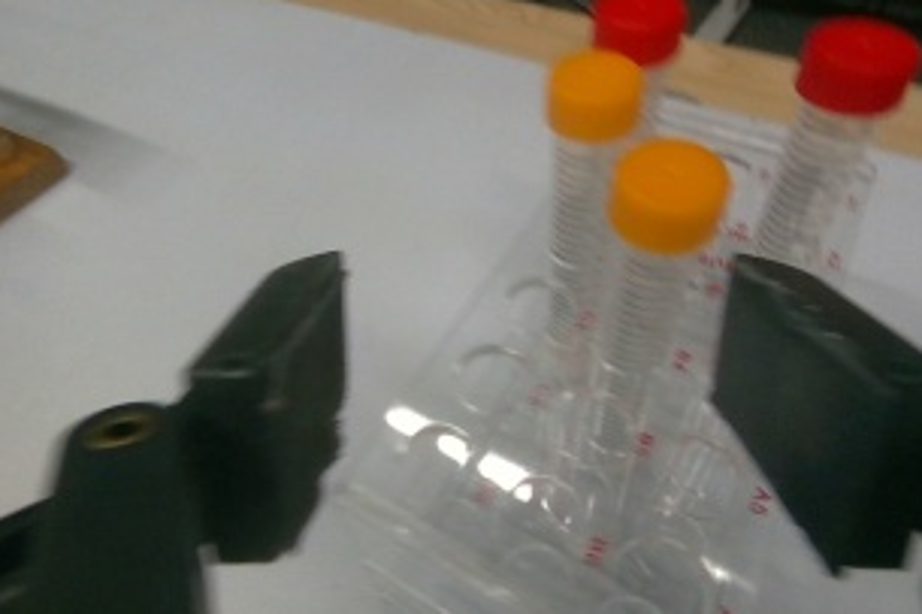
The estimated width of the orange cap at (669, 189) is 1.9 cm.
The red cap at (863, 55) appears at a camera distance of 12.8 cm.
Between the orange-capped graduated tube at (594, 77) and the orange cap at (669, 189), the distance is 3.6 cm.
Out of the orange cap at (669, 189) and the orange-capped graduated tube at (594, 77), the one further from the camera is the orange-capped graduated tube.
